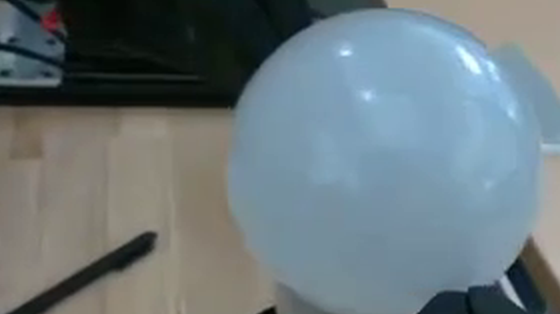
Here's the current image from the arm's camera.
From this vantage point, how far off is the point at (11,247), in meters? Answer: 0.456 m
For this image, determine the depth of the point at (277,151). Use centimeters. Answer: 11.1 cm
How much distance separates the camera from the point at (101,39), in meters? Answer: 0.185 m
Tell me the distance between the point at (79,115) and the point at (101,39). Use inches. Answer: 16.2 in
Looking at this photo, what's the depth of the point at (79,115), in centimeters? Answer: 57.9 cm
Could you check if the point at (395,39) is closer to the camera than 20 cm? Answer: Yes
